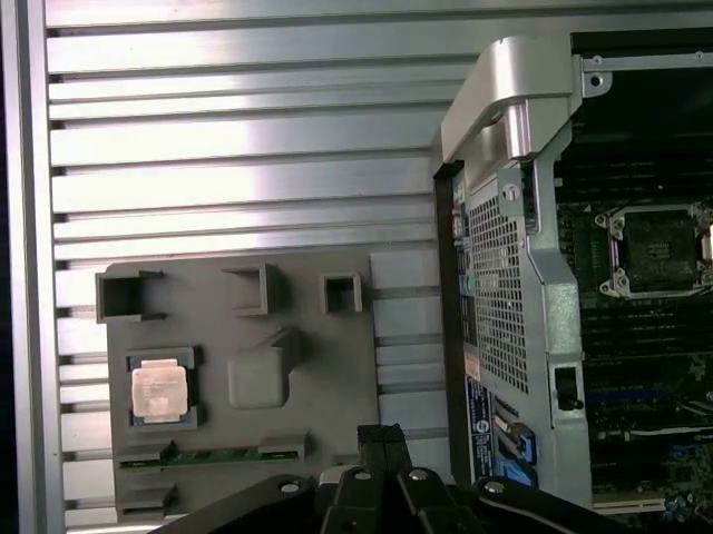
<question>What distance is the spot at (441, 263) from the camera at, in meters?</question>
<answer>0.356 meters or so.</answer>
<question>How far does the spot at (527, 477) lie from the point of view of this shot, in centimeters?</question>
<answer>The camera is 22.9 centimeters from the spot at (527, 477).</answer>
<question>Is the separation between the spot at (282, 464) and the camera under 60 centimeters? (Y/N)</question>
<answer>Y</answer>
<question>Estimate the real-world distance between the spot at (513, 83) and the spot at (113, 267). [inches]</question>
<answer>Roughly 12.8 inches in a straight line.</answer>
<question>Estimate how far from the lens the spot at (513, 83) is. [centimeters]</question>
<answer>Looks like 20.9 centimeters.</answer>
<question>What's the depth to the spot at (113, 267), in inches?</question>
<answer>Somewhere near 14.3 inches.</answer>
